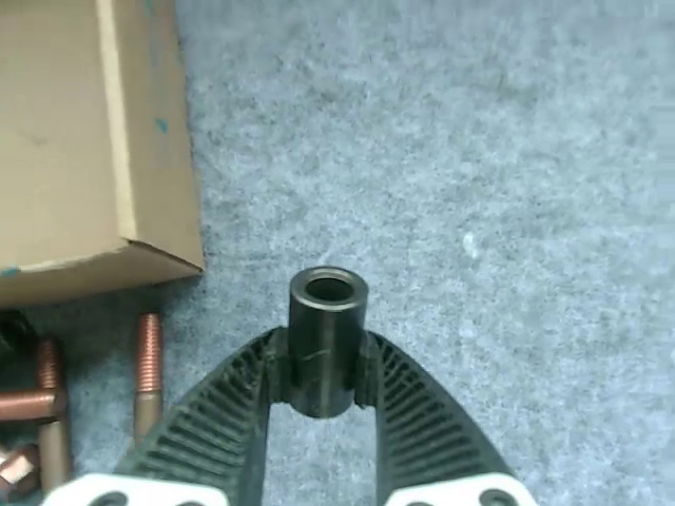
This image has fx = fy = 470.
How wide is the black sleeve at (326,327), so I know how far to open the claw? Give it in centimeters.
I'd estimate 1.7 cm.
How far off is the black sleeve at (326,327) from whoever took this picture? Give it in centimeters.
Roughly 10.6 cm.
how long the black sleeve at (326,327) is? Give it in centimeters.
My estimate is 3.8 cm.
